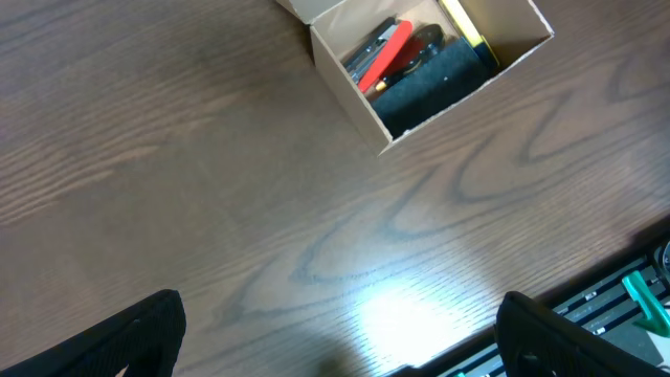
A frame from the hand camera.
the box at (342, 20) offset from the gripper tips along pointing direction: 12.5 in
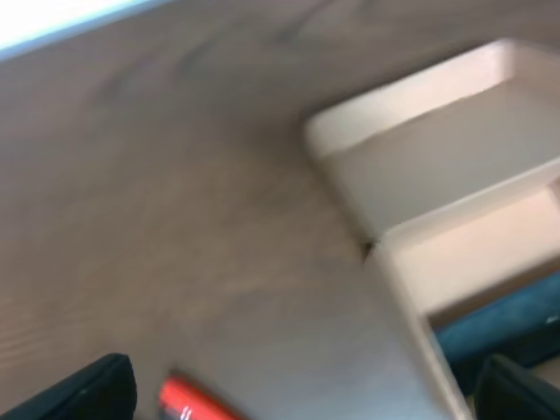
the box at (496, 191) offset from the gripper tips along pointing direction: 8.4 in
